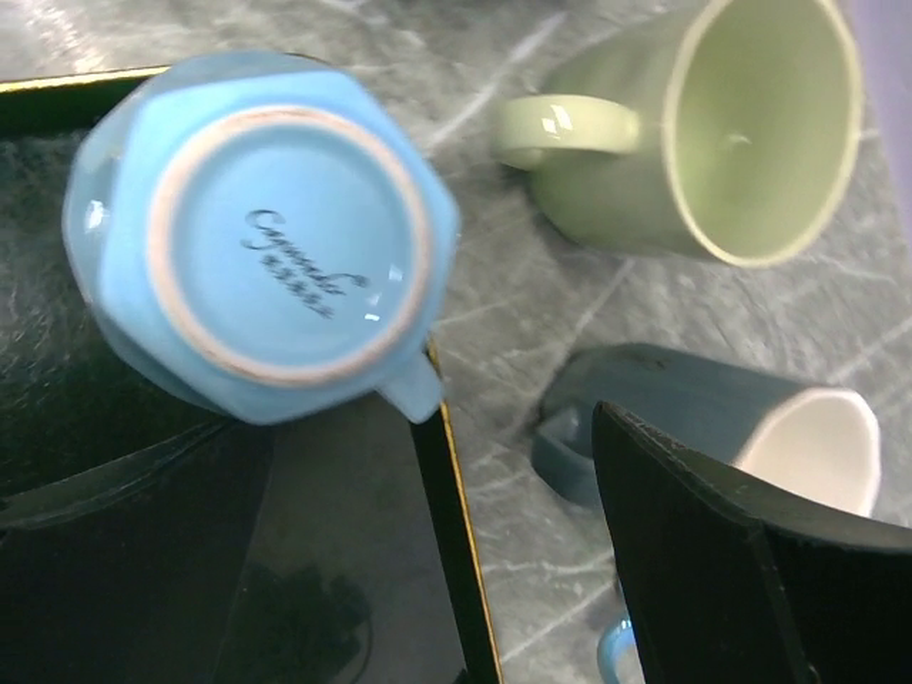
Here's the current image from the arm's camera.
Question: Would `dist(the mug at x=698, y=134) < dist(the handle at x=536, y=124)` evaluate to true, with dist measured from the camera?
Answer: No

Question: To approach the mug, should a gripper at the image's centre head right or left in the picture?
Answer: Right

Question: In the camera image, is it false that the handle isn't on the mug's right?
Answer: No

